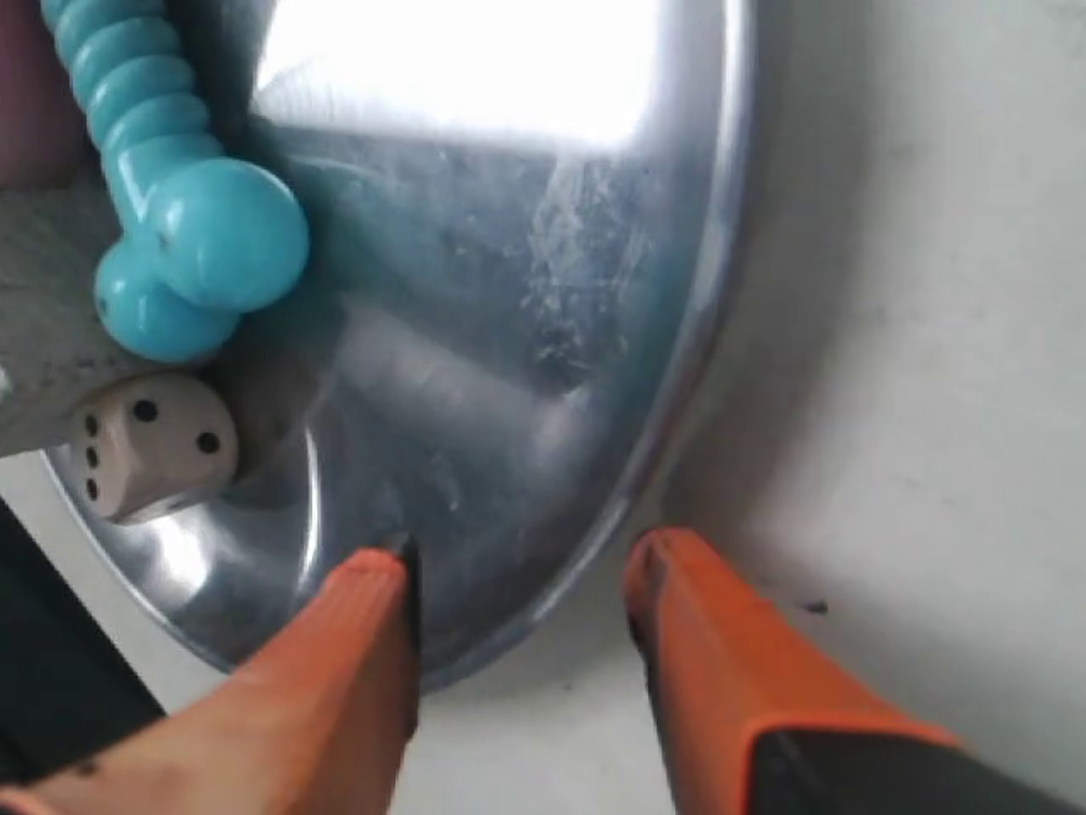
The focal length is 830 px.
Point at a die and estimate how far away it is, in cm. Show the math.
Pixel: (156, 437)
Edge pixels: (131, 381), (176, 509)
Apparent size = √((176 − 131)² + (509 − 381)²) = 136 px
Real size ≈ 3.2 cm
Distance = focal length × real size ÷ apparent size = 830 × 3.2 ÷ 136 = 19.5 cm
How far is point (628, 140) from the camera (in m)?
0.128
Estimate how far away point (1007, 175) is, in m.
0.104
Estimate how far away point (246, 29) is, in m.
0.185
